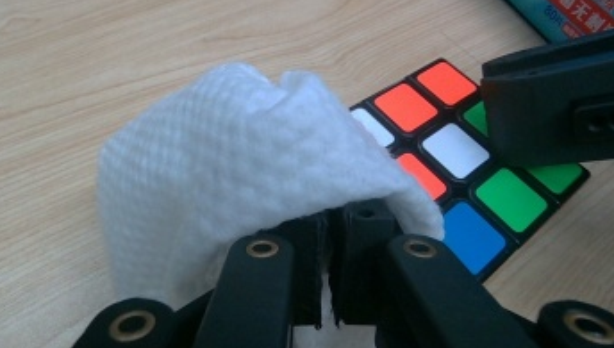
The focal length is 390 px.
(1) Where in the image do you see a cube, and how far from the camera (in m)?
Solution: 456,152, 0.109 m
(2) distance camera the spot at 56,238
[m] Tell me briefly.
Solution: 0.135 m, roughly.
(3) Please tell me the depth of the spot at 554,127 as seen from the camera. [m] Tell me briefly.
Solution: Approximately 0.096 m.
